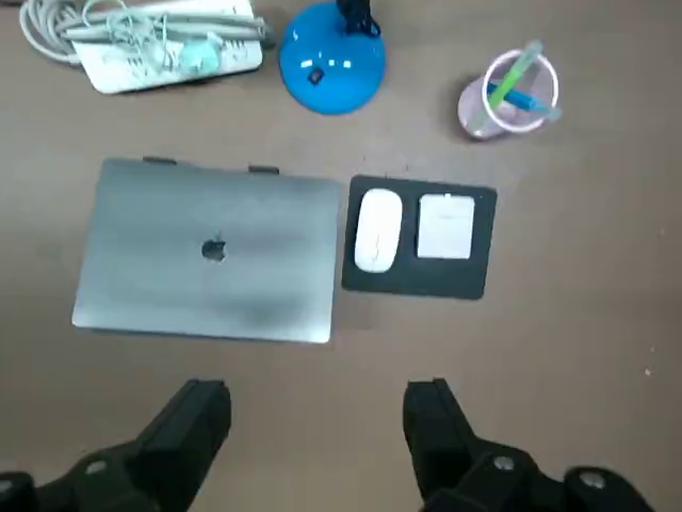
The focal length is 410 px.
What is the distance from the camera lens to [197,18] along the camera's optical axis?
1.492 feet

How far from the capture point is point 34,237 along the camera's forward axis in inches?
21.83

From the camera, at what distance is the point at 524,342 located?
618 mm

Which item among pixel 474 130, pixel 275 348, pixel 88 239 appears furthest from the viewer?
pixel 275 348

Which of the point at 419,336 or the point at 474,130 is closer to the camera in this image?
the point at 474,130

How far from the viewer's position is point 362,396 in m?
0.616

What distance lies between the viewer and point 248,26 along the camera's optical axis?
474 mm

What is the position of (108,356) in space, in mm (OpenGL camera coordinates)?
(-338, -138, -586)

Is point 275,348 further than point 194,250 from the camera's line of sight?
Yes

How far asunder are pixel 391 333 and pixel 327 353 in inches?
3.86

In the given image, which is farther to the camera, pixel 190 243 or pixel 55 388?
pixel 55 388

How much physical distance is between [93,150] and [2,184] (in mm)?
127

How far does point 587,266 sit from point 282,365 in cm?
47.3

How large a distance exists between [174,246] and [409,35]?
41.2 centimetres

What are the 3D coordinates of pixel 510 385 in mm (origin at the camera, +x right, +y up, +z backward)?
(255, -191, -627)

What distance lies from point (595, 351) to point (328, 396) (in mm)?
413

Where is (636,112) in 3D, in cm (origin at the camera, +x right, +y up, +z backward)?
(41.3, 20.9, -57.6)

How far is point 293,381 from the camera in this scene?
1.992ft

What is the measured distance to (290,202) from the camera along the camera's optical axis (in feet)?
1.750

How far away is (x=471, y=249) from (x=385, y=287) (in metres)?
0.136

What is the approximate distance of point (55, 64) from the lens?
1.717 feet

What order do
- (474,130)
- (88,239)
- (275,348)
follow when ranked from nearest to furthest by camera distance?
(88,239)
(474,130)
(275,348)

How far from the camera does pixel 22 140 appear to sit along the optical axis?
0.535 meters
